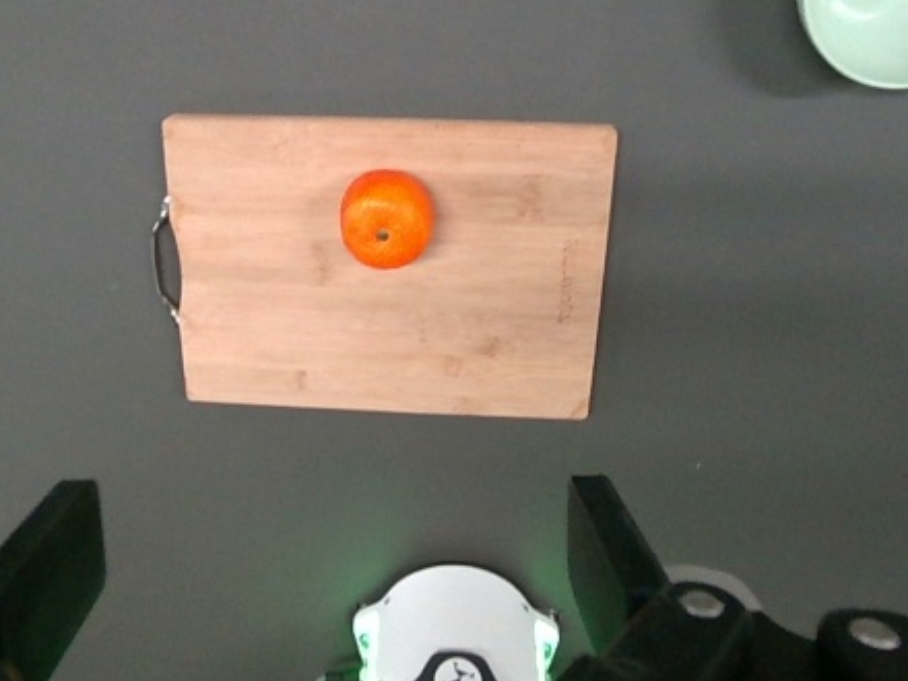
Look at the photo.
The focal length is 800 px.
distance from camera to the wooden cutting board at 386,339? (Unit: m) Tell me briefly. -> The distance between the lens and the wooden cutting board at 386,339 is 0.634m.
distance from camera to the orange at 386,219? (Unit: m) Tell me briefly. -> The distance between the lens and the orange at 386,219 is 0.543m.
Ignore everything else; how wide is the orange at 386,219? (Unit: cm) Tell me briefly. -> The orange at 386,219 is roughly 6.5cm across.
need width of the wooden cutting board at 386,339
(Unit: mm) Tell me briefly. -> The physical width of the wooden cutting board at 386,339 comes out to 323mm.
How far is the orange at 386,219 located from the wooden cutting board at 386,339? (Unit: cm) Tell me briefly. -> The estimated distance from the wooden cutting board at 386,339 to the orange at 386,219 is 13.1cm.
